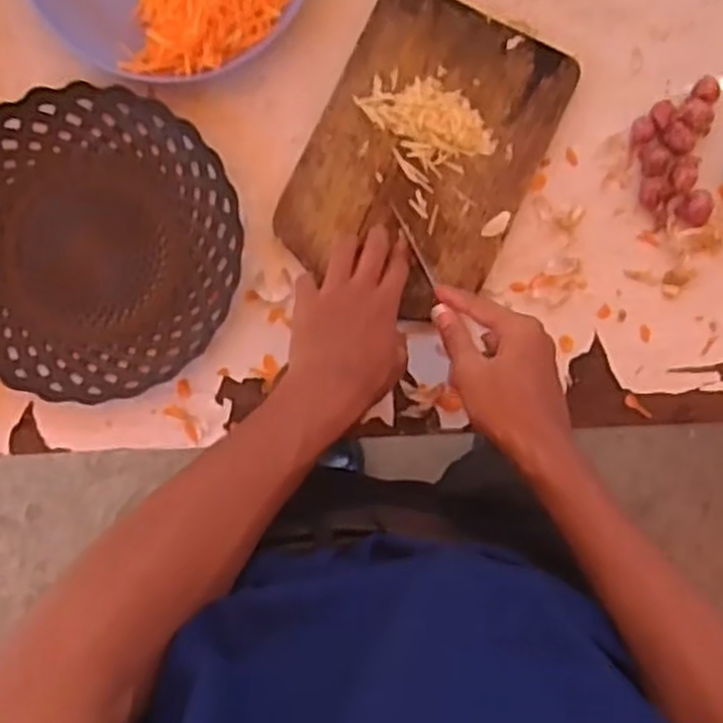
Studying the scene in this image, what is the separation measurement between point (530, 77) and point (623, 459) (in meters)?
0.880

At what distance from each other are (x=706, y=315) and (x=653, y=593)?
0.304 m

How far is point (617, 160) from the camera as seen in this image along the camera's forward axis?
649 mm

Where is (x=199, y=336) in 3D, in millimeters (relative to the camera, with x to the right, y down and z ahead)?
(-123, -18, 615)

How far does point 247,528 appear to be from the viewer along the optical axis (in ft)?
1.283

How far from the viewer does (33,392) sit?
61.5 cm

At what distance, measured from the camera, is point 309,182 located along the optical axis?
62.6 centimetres

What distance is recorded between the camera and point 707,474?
4.502 feet

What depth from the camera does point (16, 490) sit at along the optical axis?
135.7cm

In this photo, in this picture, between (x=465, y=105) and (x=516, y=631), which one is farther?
(x=465, y=105)

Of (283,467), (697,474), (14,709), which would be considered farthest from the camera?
(697,474)

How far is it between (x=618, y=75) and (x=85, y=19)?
1.366ft

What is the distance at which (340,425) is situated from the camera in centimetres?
47.9

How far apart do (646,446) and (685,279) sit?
792mm

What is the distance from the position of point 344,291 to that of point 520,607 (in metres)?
0.263

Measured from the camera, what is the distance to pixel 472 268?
24.83 inches

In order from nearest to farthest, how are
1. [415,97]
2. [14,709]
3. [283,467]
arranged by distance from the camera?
[14,709] < [283,467] < [415,97]

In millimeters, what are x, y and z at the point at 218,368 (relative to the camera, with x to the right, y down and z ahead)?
(-111, 6, 629)

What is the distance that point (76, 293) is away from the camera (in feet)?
2.097

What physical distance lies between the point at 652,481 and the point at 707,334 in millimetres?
781

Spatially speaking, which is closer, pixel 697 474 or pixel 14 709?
pixel 14 709

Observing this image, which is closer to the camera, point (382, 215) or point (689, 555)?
point (382, 215)

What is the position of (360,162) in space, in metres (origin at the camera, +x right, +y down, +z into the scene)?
(0.000, -0.152, 0.631)
